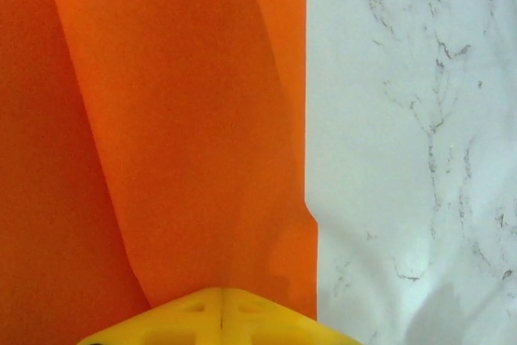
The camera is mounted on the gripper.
1. Compute the displacement from the fingertips to the orange folds in the end-effector frame. (Unit: cm)
left by 0.8 cm; up by 4.7 cm; forward by 0.3 cm
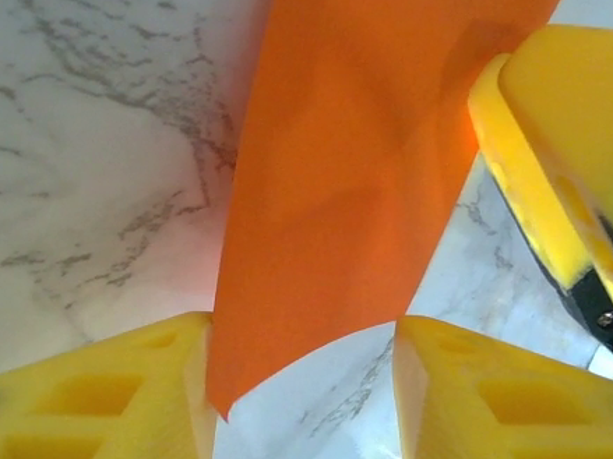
2. Compute the displacement from the fingertips to the paper at (402, 49) in the end-effector frame. (Unit: cm)
right by 1.9 cm; up by 4.0 cm; forward by 4.2 cm
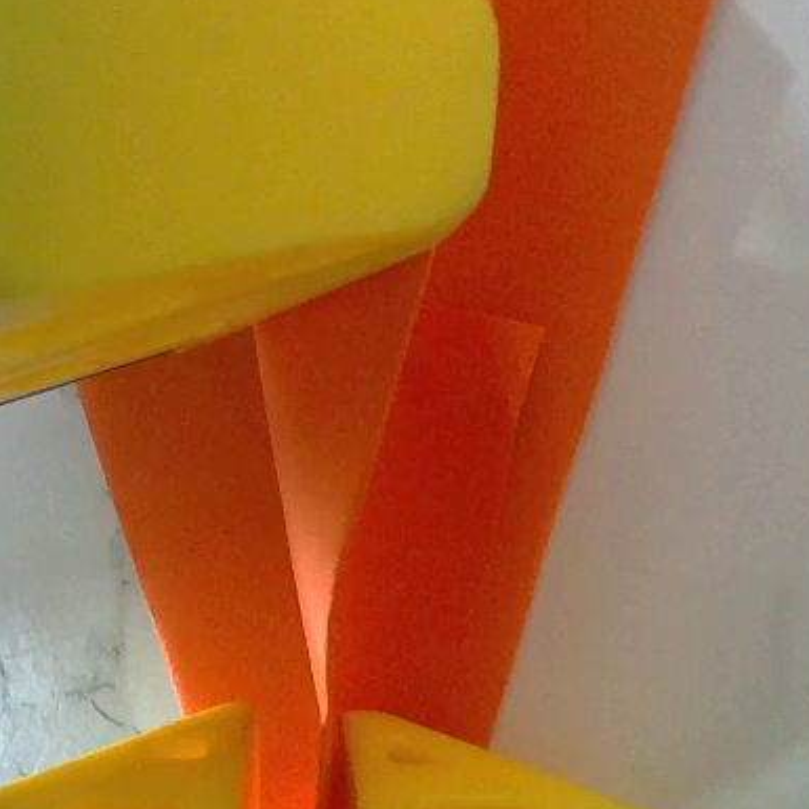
3. Compute the displacement from the fingertips to the paper at (551, 236) in the end-effector frame. (Unit: cm)
right by 2.5 cm; up by 5.4 cm; forward by 1.7 cm
